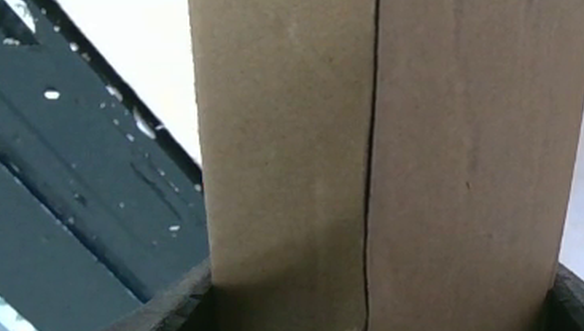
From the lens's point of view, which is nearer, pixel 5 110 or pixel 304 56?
pixel 304 56

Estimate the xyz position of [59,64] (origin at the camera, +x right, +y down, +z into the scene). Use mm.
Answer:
(-95, -42, 307)

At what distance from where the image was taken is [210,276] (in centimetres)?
12.1

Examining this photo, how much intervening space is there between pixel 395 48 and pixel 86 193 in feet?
0.877

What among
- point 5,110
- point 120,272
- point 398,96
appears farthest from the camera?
point 120,272

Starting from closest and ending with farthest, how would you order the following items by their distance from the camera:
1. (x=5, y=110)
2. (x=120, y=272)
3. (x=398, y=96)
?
(x=398, y=96), (x=5, y=110), (x=120, y=272)

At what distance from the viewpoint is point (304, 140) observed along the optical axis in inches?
3.78

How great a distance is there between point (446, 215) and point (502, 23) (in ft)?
0.092

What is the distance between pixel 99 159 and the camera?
0.322 metres

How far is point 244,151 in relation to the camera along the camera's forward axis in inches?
4.12

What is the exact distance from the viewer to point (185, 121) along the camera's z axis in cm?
31.2

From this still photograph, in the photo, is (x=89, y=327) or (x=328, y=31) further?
(x=89, y=327)

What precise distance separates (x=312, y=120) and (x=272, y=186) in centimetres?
1.4

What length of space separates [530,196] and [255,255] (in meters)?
0.044

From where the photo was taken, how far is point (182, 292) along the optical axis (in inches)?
4.69

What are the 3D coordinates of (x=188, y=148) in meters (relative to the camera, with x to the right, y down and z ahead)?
(-0.044, -0.007, 0.317)

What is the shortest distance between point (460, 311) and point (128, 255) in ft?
0.847

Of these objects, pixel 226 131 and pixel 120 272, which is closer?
pixel 226 131

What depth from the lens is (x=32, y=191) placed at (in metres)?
0.331

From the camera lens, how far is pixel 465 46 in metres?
0.088

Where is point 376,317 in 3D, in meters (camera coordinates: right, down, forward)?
(0.012, 0.022, 0.098)

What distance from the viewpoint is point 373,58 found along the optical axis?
85mm

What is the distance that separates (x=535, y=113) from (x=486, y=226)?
0.018 m
